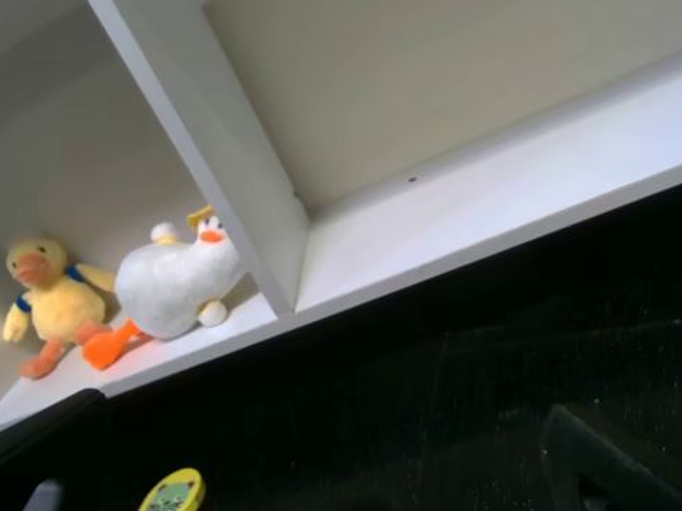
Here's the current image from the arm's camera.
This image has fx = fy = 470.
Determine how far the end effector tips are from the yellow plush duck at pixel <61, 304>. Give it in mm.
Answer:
The yellow plush duck at pixel <61, 304> is 431mm away.
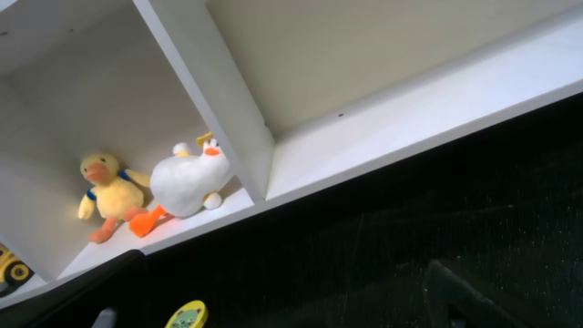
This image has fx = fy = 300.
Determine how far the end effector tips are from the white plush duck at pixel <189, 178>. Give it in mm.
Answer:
The white plush duck at pixel <189, 178> is 274mm away.
